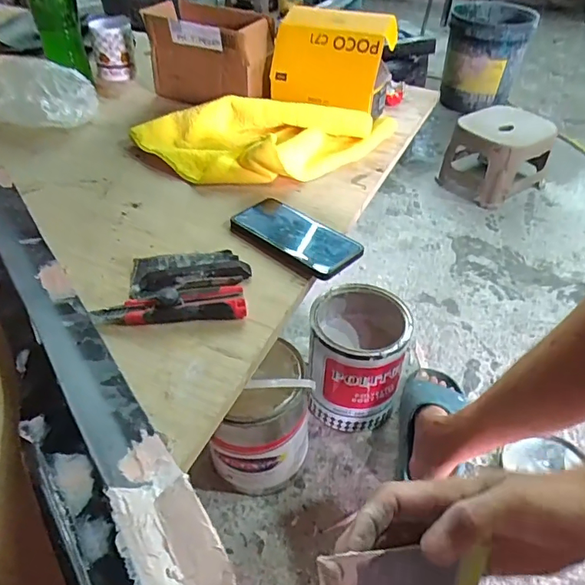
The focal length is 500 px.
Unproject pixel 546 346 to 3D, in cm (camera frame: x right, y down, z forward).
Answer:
(29.9, 6.4, 58.3)

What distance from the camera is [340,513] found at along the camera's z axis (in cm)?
77.5

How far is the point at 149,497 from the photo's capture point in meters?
0.359

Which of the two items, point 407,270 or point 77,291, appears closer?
point 77,291

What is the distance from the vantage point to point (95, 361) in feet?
1.507

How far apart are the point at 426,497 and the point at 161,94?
94.1cm

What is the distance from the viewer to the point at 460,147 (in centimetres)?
150.3

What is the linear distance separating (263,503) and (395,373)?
0.294 m

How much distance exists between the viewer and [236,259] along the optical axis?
0.580m

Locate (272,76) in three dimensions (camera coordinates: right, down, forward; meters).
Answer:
(-0.036, -0.383, 0.881)

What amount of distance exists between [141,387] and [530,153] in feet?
4.151

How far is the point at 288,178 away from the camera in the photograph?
72.1cm

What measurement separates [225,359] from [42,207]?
35.2 centimetres

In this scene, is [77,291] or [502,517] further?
[77,291]

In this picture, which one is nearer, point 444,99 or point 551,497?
point 551,497

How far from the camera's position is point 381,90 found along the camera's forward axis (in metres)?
0.848

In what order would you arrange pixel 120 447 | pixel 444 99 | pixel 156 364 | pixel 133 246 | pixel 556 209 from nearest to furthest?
1. pixel 120 447
2. pixel 156 364
3. pixel 133 246
4. pixel 556 209
5. pixel 444 99

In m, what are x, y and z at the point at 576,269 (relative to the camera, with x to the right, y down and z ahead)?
(0.702, -0.058, 1.230)

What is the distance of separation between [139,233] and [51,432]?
302mm

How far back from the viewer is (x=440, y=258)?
4.092ft

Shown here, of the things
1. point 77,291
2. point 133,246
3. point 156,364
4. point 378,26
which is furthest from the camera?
point 378,26

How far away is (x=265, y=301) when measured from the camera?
1.783ft

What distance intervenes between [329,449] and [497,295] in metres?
0.575
